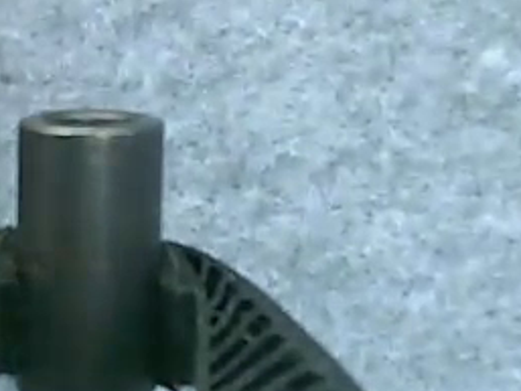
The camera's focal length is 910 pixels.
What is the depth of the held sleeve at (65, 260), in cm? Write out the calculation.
Physical span ≈ 1.8 cm
Endpoints: (12, 260), (160, 262)
Span in the image = sqrt((160 - 12)^2 + (262 - 260)^2) = 148 px
Depth = focal length * physical span / span in the image = 910 * 1.8 / 148 = 11.1 cm
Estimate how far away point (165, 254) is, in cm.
11.8
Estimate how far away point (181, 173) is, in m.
0.17
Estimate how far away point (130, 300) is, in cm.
11.1
